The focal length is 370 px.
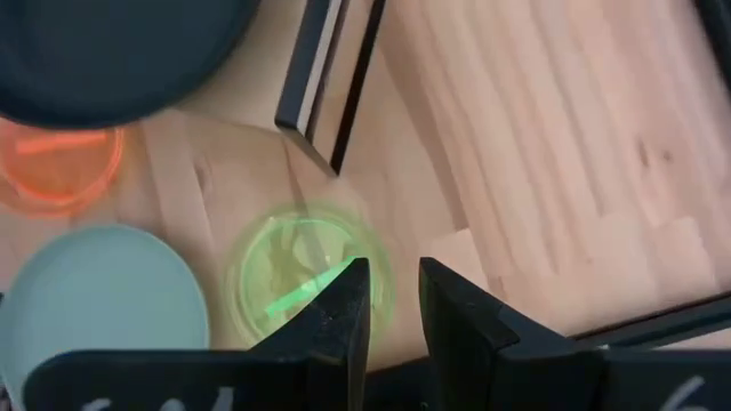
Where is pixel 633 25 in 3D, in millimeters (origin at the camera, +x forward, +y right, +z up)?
(338, 249, 168)

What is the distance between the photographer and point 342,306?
2.91 inches

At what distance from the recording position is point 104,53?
0.201m

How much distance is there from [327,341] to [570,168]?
34.2 cm

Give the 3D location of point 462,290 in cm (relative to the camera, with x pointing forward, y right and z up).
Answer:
(8.3, 2.2, -1.9)

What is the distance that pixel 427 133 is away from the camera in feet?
1.133

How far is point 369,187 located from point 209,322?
0.197m

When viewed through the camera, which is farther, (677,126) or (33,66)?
(677,126)

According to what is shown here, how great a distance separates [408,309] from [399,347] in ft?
0.115

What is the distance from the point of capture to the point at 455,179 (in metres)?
0.341

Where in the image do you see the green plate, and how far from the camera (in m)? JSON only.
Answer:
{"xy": [304, 274], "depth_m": 0.346}

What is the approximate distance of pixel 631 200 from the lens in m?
0.331

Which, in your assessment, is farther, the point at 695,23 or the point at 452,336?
the point at 695,23

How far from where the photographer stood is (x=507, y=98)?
1.123 feet

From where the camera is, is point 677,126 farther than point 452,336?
Yes

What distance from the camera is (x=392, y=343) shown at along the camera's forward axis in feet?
1.107

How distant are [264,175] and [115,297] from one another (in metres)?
0.179

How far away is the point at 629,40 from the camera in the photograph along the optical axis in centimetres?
33.8
